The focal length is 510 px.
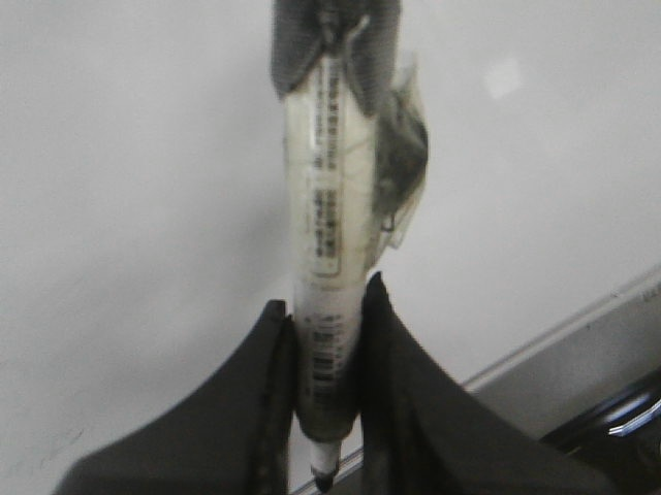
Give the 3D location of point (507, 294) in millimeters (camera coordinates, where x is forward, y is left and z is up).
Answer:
(282, -98, -39)

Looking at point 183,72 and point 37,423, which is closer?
point 183,72

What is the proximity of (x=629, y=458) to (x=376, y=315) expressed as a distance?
869 mm

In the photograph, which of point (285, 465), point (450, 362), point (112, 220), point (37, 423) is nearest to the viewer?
point (285, 465)

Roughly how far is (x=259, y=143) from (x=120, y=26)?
2.25 inches

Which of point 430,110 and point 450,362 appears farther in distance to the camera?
point 450,362

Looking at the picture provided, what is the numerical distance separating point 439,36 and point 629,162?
0.422 ft

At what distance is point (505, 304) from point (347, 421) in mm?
202

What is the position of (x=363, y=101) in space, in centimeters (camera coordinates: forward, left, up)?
(8.3, -0.5, 2.0)

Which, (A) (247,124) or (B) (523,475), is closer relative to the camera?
(B) (523,475)

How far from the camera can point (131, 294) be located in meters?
0.204

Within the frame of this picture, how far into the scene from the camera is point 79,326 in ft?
0.672

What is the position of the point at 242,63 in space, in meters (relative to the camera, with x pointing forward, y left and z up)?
(0.164, 0.029, 0.052)

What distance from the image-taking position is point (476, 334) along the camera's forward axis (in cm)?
29.6

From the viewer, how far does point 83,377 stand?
22.0 cm

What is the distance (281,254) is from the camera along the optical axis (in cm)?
21.7

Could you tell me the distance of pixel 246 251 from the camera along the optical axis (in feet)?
0.688

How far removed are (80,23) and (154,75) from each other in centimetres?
2.4

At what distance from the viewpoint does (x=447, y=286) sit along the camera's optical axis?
10.35 inches

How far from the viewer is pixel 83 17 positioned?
0.473 feet

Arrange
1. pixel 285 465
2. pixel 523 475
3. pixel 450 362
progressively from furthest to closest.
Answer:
1. pixel 450 362
2. pixel 285 465
3. pixel 523 475

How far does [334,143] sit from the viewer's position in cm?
8.5

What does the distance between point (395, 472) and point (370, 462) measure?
2.1 cm
